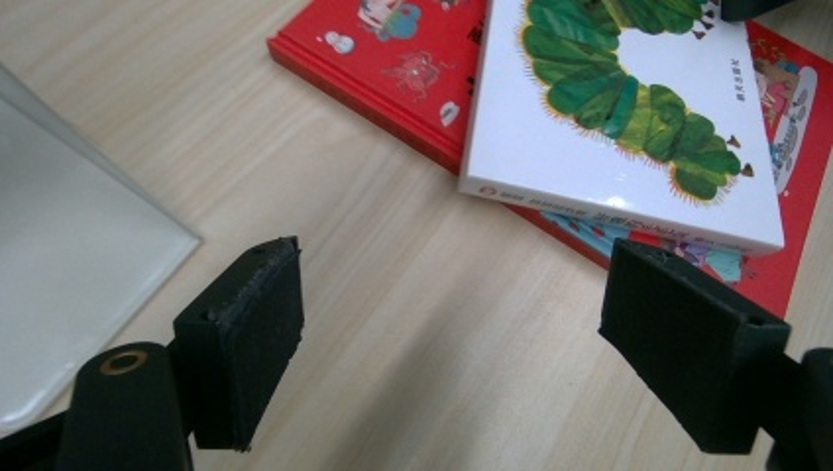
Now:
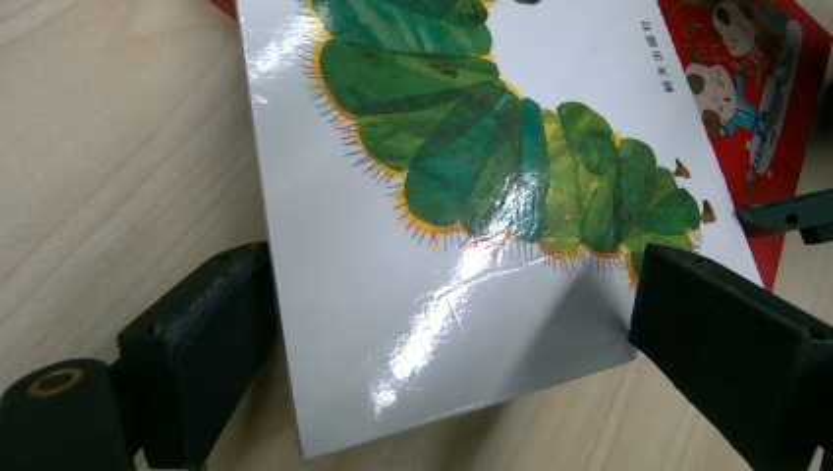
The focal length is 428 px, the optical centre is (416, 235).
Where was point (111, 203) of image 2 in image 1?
[321, 239]
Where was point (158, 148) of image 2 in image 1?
[343, 207]
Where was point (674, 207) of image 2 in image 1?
moved
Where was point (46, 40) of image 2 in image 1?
[286, 153]
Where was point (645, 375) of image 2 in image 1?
hidden
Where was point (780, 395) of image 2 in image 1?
on the gripper
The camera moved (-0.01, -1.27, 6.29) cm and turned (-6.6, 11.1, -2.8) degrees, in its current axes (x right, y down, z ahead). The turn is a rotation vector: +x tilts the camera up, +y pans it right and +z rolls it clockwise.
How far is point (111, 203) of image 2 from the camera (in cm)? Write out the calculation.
Same point in image 1: (321, 239)
Lens distortion: small
Corrected for the turn = (321, 239) rotated by (6.6, -11.1, 2.8) degrees = (229, 181)
Parallax in x = 229 - 111 = 118 px
Pixels from centre = 229 - 416 = -187 px
Depth = (focal length * move right - pixels from centre * move ahead) / parallax = (428 * (-0.01) - (-187) * 6.29) / 118 = (-4.28 - (-1176.23)) / 118 = 1171.95 / 118 = 9.9 cm
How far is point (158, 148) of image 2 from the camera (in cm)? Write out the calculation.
Same point in image 1: (343, 207)
Lens distortion: small
Corrected for the turn = (343, 207) rotated by (6.6, -11.1, 2.8) degrees = (255, 148)
Parallax in x = 255 - 158 = 97 px
Pixels from centre = 255 - 416 = -161 px
Depth = (focal length * move right - pixels from centre * move ahead) / parallax = (428 * (-0.01) - (-161) * 6.29) / 97 = (-4.28 - (-1012.69)) / 97 = 1008.41 / 97 = 10.4 cm
